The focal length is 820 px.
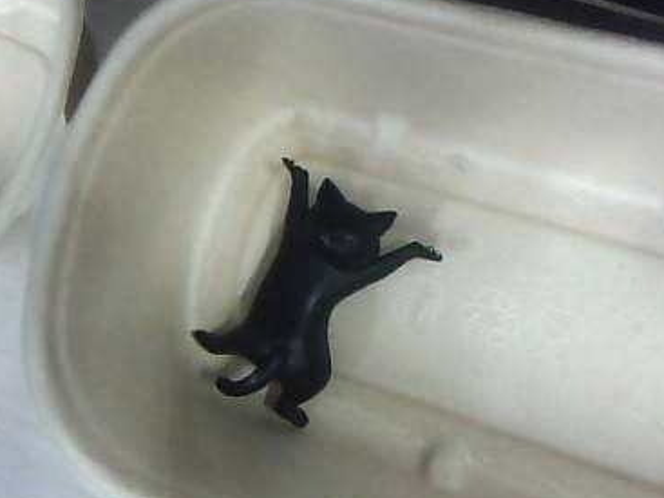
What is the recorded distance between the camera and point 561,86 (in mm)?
166

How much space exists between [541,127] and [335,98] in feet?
0.15

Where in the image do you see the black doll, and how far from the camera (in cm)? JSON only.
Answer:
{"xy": [308, 296], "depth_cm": 19.3}

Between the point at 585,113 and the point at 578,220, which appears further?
the point at 578,220

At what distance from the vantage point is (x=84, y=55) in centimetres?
21.4

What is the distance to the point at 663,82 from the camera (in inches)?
6.18

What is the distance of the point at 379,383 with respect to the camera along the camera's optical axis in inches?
8.06

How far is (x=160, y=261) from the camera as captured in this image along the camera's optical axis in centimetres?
19.9

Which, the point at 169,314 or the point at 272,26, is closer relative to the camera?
the point at 272,26

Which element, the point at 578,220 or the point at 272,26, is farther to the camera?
the point at 578,220

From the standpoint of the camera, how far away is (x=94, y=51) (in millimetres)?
220

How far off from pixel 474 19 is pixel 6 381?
15.4 cm

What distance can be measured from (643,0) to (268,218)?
0.10 metres

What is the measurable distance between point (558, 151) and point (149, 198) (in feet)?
0.31

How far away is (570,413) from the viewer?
198 millimetres

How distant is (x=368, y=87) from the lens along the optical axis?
0.617ft

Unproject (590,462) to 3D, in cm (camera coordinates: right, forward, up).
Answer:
(5.8, 19.7, -4.8)

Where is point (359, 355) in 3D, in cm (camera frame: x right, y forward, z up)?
(0.7, 20.5, -2.6)
